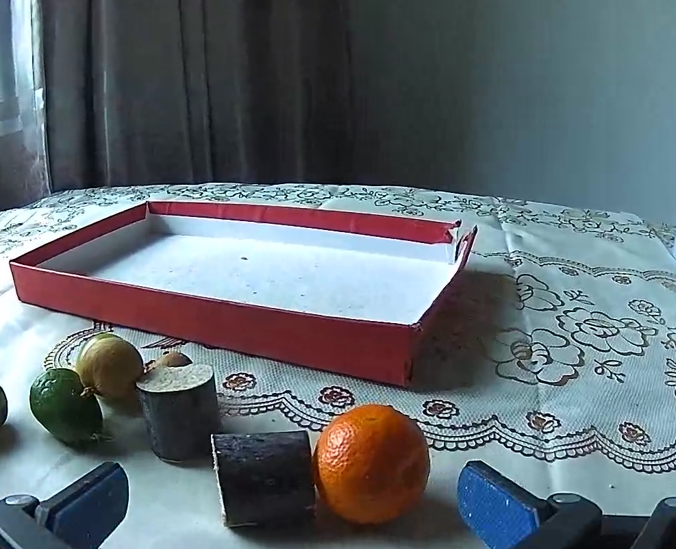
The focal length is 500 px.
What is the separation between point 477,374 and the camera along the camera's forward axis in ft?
0.883

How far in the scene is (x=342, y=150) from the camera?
1.411 meters

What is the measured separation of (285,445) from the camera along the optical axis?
0.170 meters

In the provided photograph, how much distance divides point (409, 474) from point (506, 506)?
0.225 ft

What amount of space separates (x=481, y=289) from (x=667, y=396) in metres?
0.164

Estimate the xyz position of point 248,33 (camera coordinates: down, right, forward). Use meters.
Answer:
(-0.551, -0.188, 1.059)

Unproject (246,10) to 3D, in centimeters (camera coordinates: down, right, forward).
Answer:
(-60.1, -18.9, 103.3)

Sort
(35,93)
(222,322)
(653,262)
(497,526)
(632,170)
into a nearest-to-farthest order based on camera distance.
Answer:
(497,526), (222,322), (653,262), (35,93), (632,170)

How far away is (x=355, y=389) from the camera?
10.16 inches

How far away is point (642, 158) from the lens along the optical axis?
94.1 cm

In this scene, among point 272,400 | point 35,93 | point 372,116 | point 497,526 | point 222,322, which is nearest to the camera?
point 497,526

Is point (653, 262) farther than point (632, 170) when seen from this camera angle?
No

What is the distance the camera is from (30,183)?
79.0 cm

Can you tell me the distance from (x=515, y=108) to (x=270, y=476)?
114.3 cm

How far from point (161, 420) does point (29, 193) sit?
2.613 feet

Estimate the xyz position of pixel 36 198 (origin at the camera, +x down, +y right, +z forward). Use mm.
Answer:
(-153, -530, 795)

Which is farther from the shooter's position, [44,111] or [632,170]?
[632,170]

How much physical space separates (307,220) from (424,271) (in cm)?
11.4

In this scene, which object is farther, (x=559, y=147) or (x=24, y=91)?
(x=559, y=147)

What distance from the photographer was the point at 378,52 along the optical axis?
1282 mm

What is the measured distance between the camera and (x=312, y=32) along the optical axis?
1259 millimetres

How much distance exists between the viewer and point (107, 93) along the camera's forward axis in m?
0.792

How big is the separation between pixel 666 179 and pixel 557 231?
61.9 cm
